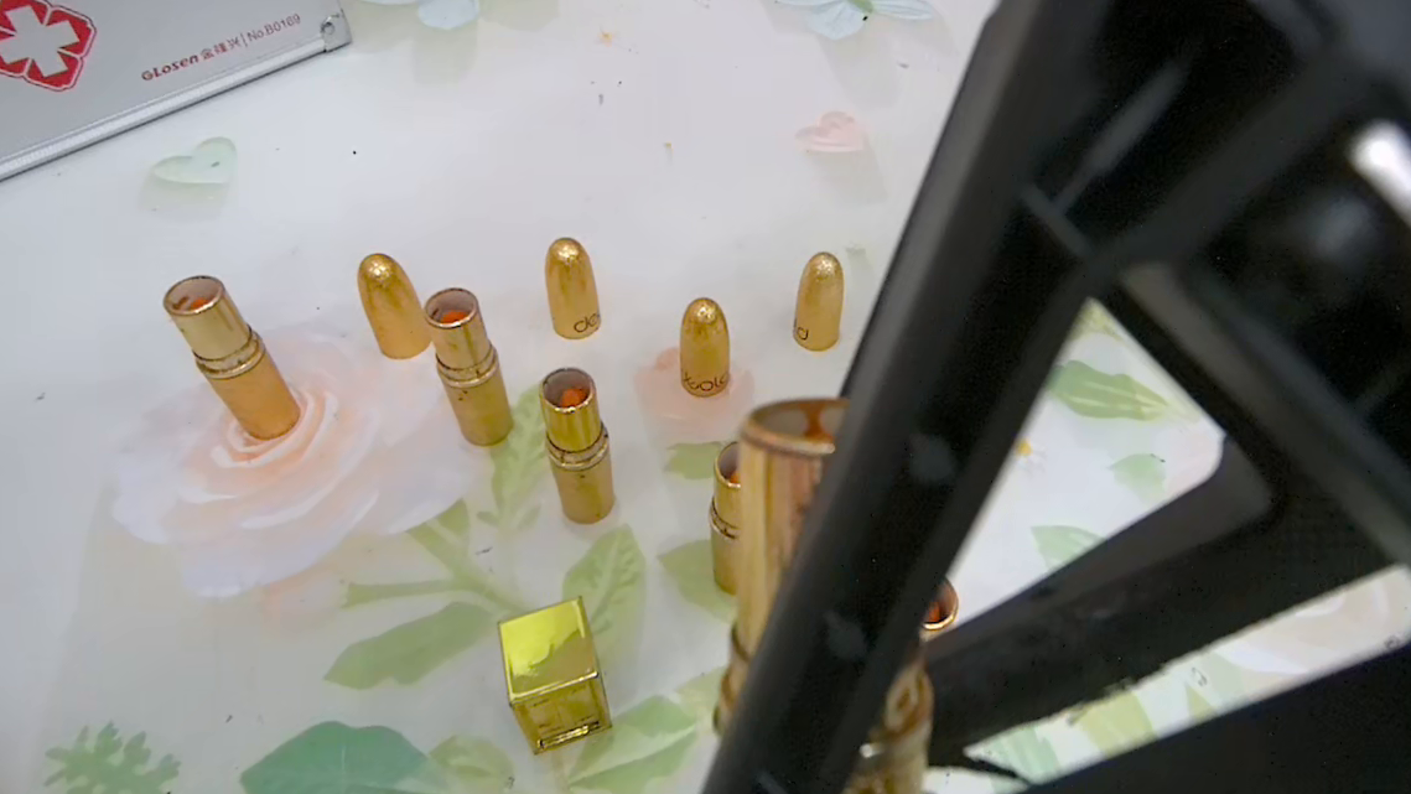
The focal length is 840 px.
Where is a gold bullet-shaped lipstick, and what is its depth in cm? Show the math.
Location: (218, 333)
Opposite edges: (178, 281), (285, 433)
Span in pixels = sqrt((285 - 178)**2 + (433 - 281)**2) = 186 px
Real span ~ 6.0 cm
Depth = focal length * real span / span in pixels = 840 * 6.0 / 186 = 27.1 cm
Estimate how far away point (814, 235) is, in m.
0.399
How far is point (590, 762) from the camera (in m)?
0.246
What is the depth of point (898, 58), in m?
0.505
